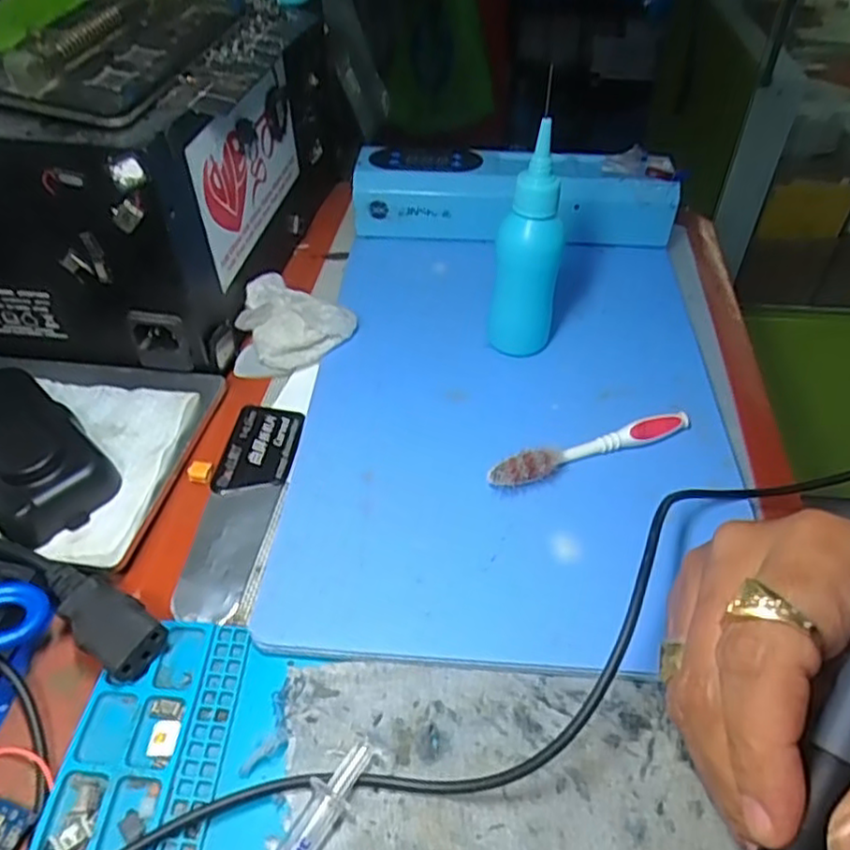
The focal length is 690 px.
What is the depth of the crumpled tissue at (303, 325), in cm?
37.9
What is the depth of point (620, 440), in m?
0.319
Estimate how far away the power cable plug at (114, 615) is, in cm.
26.2
